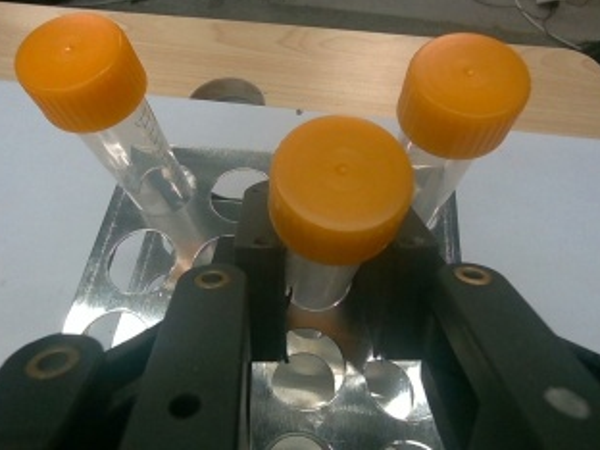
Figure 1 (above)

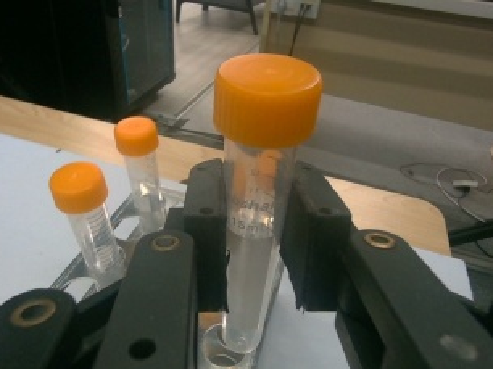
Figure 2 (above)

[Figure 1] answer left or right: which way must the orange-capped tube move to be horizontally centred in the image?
Left.
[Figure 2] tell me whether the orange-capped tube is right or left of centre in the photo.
Left.
